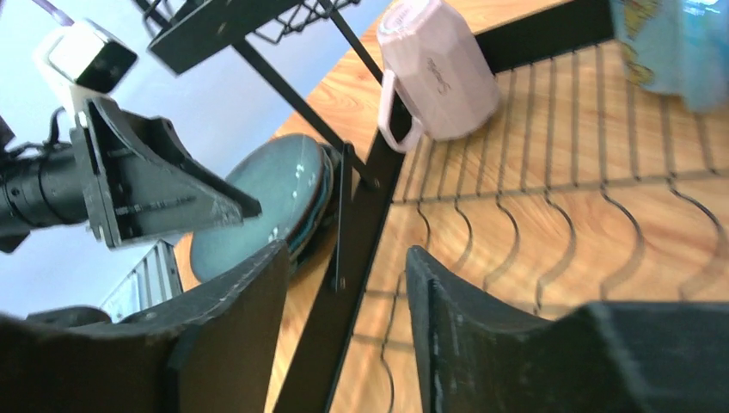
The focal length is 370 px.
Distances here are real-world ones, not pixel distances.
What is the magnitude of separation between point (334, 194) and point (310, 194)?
0.113ft

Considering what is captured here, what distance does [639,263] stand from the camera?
214 millimetres

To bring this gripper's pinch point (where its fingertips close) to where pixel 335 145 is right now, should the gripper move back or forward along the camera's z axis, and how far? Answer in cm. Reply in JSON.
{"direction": "forward", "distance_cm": 14.0}

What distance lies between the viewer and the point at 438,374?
87mm

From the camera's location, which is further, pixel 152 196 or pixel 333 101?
pixel 333 101

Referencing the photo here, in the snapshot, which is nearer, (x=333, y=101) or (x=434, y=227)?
(x=434, y=227)

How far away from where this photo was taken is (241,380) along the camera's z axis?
9.3 cm

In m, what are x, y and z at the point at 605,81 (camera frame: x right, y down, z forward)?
(0.198, -0.099, 0.295)

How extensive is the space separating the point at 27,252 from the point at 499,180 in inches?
28.24

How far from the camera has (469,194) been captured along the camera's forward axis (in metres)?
0.31

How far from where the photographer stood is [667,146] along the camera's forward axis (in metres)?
0.24

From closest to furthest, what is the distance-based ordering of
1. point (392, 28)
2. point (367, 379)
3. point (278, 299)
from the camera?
point (278, 299) < point (367, 379) < point (392, 28)

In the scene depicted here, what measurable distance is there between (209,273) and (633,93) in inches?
16.99

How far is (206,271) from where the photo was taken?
419 mm

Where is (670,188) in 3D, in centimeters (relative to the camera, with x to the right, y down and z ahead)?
(19.1, -1.0, 22.5)

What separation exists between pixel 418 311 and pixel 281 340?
0.30 metres

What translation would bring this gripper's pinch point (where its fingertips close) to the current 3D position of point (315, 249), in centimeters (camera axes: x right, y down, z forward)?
(-4.2, 2.9, 24.3)

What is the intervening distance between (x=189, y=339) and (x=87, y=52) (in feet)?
0.97

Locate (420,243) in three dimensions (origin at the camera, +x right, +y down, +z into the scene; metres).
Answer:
(0.051, 0.033, 0.311)

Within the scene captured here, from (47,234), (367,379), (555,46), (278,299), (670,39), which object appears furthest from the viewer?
(47,234)

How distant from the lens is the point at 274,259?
0.414ft

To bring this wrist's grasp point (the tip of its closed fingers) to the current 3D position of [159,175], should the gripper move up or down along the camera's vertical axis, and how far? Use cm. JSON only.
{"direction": "up", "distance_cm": 3.7}

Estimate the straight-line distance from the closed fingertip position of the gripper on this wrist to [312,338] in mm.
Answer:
144

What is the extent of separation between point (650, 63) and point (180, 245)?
65.6cm

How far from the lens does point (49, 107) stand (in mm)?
530

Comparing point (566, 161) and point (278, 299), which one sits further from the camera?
point (566, 161)

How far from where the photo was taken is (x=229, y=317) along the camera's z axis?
85 millimetres
